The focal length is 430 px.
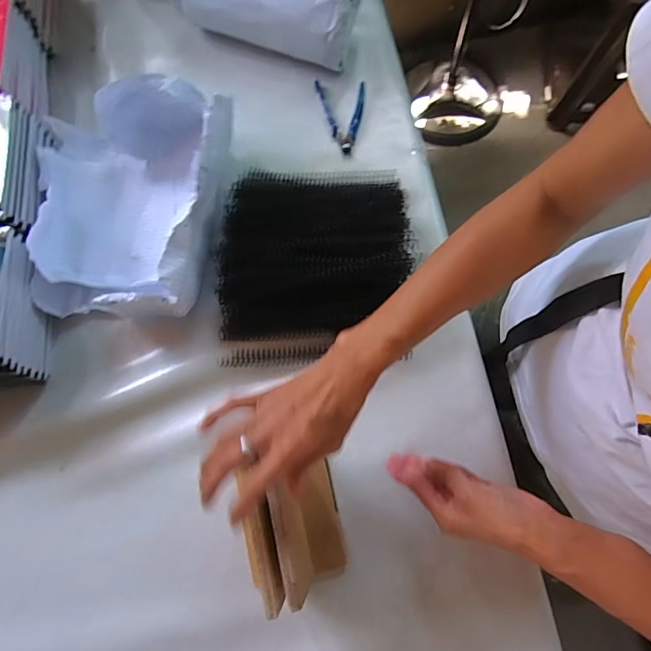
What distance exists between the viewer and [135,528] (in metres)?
0.474

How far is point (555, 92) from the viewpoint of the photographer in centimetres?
157.3

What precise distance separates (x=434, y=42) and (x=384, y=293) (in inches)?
64.65

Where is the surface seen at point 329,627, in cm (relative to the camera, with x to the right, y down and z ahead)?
(0.4, 30.9, 43.9)

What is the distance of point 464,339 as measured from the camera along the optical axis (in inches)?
20.67

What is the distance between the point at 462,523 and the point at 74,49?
2.721 ft

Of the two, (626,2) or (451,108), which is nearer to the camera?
(626,2)

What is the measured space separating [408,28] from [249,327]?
163.6 centimetres

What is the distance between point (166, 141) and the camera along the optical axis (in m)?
0.601

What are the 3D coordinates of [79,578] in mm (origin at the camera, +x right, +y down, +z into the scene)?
(-264, 271, 461)

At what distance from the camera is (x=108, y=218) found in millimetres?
559

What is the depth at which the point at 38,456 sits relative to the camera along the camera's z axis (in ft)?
1.622

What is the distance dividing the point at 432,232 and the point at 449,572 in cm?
38.6

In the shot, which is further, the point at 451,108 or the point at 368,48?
the point at 451,108

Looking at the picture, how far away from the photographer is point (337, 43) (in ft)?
1.869

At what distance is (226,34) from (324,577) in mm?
729

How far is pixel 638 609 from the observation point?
0.306 m

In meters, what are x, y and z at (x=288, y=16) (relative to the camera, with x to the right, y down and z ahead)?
(-0.047, -0.393, 0.545)

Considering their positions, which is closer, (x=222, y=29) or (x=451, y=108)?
(x=222, y=29)

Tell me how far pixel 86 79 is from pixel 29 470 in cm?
56.7

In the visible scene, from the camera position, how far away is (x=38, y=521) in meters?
0.474

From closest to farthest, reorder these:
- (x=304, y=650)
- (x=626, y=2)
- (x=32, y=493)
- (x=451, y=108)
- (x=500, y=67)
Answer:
(x=304, y=650) < (x=32, y=493) < (x=626, y=2) < (x=451, y=108) < (x=500, y=67)

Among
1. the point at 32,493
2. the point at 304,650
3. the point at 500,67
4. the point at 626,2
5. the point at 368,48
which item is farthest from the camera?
the point at 500,67
